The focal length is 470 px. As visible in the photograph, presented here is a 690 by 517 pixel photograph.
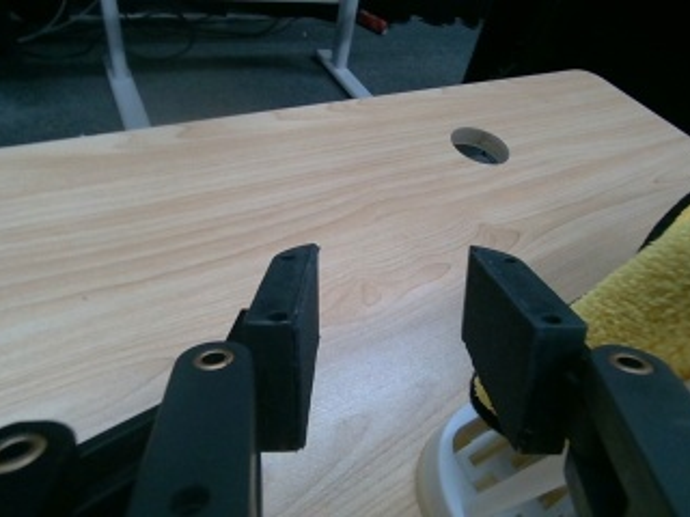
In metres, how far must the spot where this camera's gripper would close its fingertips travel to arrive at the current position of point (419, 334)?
0.140

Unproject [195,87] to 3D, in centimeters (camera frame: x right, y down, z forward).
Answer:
(-47.2, -54.1, 147.5)

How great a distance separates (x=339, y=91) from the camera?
1.625 metres

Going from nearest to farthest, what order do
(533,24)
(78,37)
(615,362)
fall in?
(615,362) → (533,24) → (78,37)

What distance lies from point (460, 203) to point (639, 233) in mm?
139

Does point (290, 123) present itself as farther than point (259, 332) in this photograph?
Yes

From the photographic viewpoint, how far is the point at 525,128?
0.415 meters

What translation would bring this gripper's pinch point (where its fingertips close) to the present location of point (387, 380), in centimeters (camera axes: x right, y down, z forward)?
(1.0, 5.1, 11.2)

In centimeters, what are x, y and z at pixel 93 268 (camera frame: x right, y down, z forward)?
(-12.6, 0.5, 23.5)

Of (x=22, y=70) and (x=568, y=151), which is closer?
(x=568, y=151)

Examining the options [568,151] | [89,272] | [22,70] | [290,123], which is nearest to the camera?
[89,272]

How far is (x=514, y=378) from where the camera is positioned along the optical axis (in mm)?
79

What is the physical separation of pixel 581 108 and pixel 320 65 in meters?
1.416

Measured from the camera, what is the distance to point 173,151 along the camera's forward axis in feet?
0.999

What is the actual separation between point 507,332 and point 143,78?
1.619 m

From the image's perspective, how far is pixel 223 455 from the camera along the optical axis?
0.050 metres

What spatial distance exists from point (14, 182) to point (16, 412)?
0.141 metres

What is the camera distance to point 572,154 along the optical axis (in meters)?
0.400

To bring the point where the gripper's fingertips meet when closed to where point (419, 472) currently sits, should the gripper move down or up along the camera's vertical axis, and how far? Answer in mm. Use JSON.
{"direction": "down", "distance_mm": 82}

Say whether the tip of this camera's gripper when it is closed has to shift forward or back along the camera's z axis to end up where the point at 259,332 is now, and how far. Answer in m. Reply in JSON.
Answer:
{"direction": "back", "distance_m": 0.040}

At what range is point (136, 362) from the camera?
207 mm

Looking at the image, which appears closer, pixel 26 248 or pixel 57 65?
pixel 26 248

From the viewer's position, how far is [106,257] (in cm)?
24.1

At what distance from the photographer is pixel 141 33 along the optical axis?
5.335 ft

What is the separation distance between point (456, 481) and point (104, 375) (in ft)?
0.495

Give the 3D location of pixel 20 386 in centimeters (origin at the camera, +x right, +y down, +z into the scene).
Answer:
(-13.3, 5.3, 19.1)

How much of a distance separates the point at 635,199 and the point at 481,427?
0.272 metres
